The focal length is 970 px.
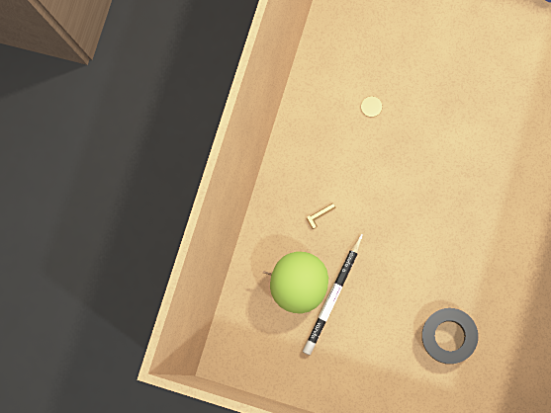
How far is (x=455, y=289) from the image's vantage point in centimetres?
104.3

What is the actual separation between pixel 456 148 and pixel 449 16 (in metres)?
0.15

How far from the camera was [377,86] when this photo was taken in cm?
109.2

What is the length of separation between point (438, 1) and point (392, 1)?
0.174ft

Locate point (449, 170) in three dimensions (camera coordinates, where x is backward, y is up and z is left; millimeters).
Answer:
(-1066, 40, -192)

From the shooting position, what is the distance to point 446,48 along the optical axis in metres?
1.09

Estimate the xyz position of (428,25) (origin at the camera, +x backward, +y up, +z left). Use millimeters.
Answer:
(-1099, 207, -175)

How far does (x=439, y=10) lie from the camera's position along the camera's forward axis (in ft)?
3.61

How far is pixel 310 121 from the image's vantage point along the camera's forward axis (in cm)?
109.4

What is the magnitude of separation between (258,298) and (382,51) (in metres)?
0.31

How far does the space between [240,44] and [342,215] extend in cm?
23.4

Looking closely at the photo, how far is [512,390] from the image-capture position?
40.06 inches

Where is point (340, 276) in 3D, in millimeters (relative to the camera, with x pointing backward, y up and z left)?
(-1050, -75, -71)

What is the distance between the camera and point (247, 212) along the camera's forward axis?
1.08m

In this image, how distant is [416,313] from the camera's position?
3.420ft

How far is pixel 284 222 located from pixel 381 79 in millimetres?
196

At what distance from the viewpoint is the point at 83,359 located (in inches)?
42.35
